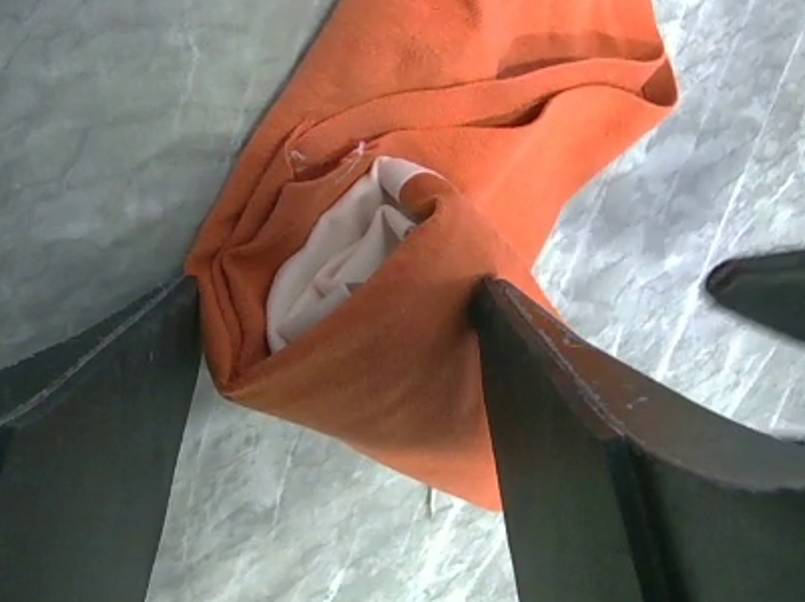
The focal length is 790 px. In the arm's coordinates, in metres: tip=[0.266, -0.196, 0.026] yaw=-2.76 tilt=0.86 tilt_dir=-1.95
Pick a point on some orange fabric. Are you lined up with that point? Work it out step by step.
Orange fabric: pixel (490, 53)
Spot straight below the gripper: (333, 292)
Gap right in the picture ~ 0.048 m
Gap up in the picture ~ 0.041 m
Picture right, in the arm's axes = (cos(yaw), sin(yaw)) = (cos(-2.76), sin(-2.76)) = (-0.928, -0.372)
Picture up, in the arm's axes = (-sin(yaw), cos(yaw)) = (0.372, -0.928)
Move = gap right * picture right + gap up * picture up = 0.048 * (-0.928, -0.372) + 0.041 * (0.372, -0.928) = (-0.029, -0.056) m
New position = tip + move = (0.266, -0.196) + (-0.029, -0.056) = (0.237, -0.252) m
Length of the move = sqrt((-0.029)**2 + (-0.056)**2) = 0.063 m
Lined up (within 0.02 m)? 0.063 >= 0.02, so no
